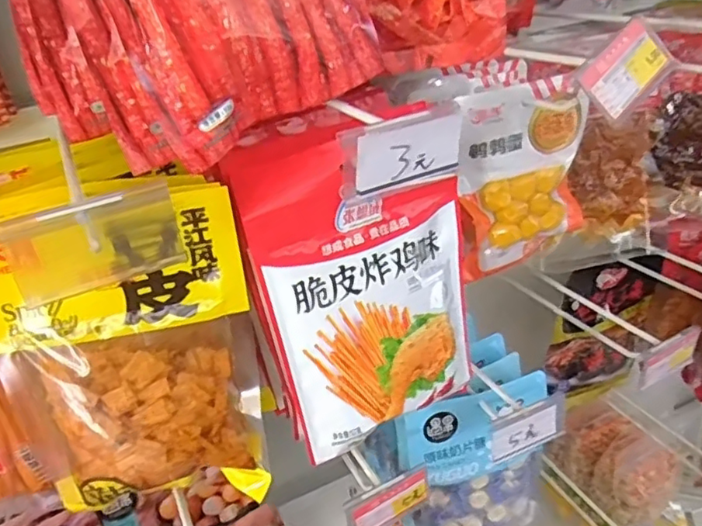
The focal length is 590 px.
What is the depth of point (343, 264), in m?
0.439
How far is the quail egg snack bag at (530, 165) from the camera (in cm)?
49.8
